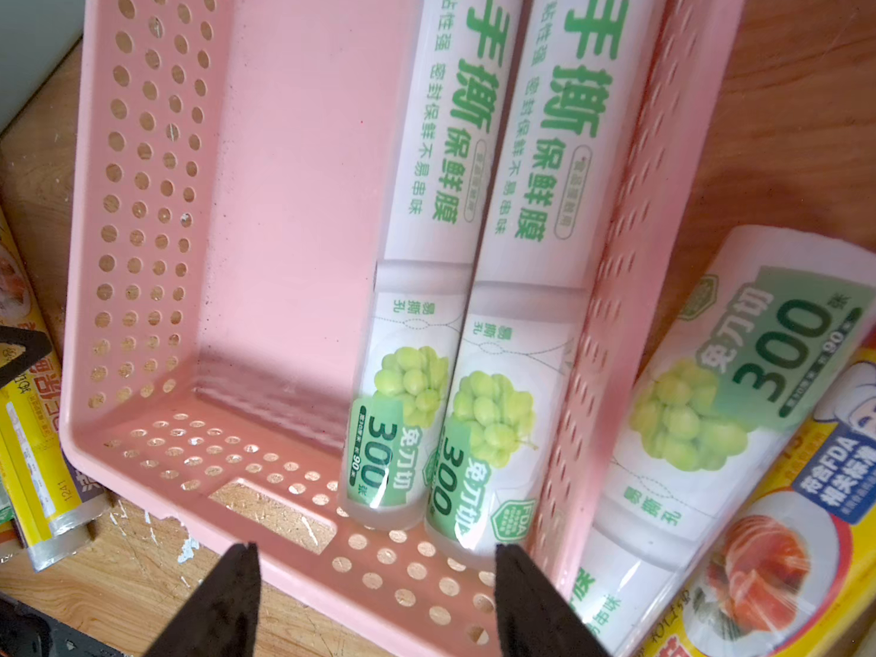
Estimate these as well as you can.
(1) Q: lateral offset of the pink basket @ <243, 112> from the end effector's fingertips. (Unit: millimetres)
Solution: 92 millimetres left, more or less.
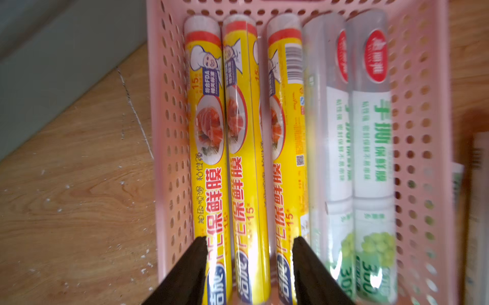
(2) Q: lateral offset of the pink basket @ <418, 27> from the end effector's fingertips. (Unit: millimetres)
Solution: 166 millimetres right, more or less.
